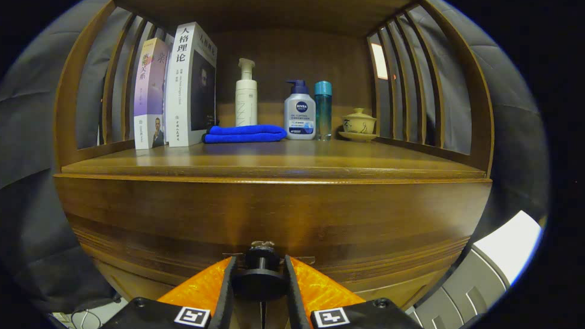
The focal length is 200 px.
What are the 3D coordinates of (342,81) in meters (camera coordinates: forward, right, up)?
(0.453, 0.133, 0.246)

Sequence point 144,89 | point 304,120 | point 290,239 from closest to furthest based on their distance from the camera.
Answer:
point 290,239 < point 144,89 < point 304,120

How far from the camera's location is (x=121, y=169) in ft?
0.40

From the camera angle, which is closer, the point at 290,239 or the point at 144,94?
the point at 290,239

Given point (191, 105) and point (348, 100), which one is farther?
point (348, 100)

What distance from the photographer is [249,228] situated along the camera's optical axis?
0.13m

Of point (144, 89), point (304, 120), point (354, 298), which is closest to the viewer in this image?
point (354, 298)

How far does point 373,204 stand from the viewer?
0.13 metres

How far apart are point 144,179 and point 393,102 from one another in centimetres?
45.6

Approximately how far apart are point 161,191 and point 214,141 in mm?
188

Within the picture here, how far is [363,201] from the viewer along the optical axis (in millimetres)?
132

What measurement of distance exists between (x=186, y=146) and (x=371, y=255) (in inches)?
10.97

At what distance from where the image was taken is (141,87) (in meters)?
0.22

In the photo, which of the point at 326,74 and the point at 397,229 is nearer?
the point at 397,229

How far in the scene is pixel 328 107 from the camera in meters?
0.38

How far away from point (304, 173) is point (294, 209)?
1.10 inches

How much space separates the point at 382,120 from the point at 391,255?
395 mm

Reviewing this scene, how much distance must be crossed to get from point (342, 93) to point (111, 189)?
1.645 ft

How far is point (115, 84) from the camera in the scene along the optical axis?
0.672ft

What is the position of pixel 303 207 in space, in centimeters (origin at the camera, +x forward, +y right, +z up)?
(12.9, 0.8, -3.2)

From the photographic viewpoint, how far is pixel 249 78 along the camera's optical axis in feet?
1.17

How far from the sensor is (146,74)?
22.0 centimetres

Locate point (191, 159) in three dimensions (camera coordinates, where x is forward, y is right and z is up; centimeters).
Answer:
(15.4, -8.7, 0.6)
